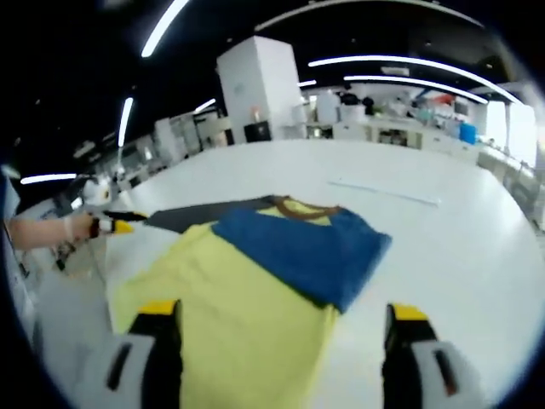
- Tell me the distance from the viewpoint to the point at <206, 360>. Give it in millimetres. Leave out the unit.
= 136
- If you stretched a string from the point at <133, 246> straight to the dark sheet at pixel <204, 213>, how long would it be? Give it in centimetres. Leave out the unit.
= 23.4
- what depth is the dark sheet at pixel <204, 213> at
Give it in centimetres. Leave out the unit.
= 42.6
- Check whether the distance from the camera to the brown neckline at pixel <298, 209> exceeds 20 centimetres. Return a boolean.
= true
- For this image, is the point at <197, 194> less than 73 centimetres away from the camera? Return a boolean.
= true
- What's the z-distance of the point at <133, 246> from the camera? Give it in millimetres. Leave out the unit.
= 358
